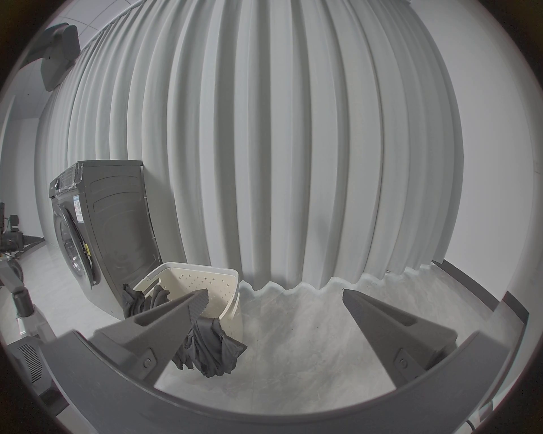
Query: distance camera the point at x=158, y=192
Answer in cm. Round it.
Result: 72 centimeters.
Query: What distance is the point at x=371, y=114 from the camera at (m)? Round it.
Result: 0.57 meters.
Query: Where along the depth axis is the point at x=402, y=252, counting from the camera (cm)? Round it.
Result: 81 centimeters.
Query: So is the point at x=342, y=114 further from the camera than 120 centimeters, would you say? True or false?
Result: False.
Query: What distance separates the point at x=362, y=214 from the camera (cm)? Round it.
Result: 74 centimeters.
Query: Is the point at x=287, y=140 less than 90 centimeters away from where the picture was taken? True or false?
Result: True.
